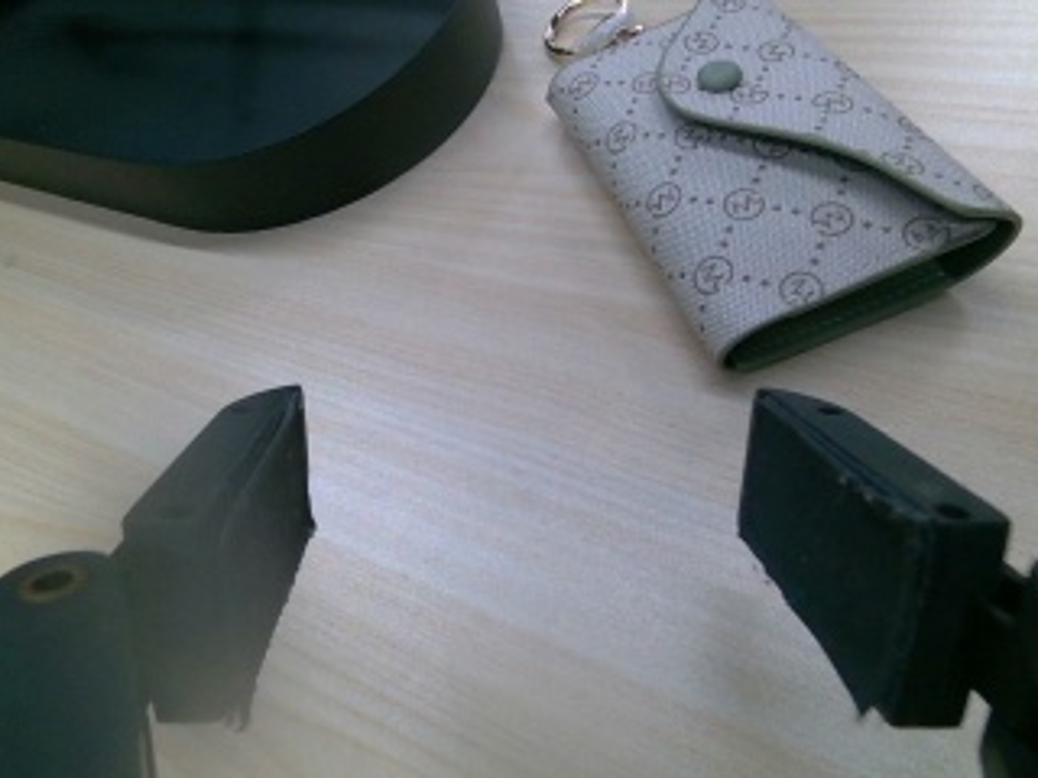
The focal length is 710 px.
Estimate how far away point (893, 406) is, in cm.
14.4
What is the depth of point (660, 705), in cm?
12.7
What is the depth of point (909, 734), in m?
0.10
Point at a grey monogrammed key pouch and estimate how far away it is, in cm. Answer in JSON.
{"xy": [809, 218], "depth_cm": 14.7}
